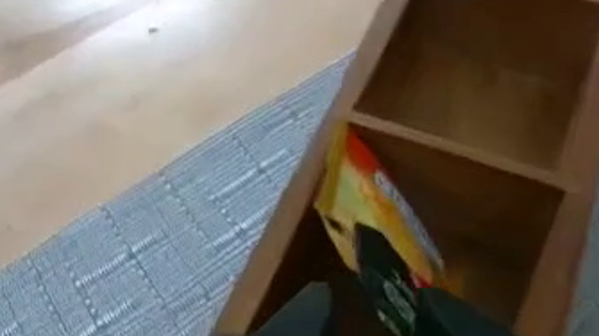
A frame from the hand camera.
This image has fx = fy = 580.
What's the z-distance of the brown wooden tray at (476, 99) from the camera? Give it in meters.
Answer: Roughly 0.220 m.
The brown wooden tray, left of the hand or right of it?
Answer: right
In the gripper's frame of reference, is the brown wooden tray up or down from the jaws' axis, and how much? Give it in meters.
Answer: Estimate: 0.021 m up.
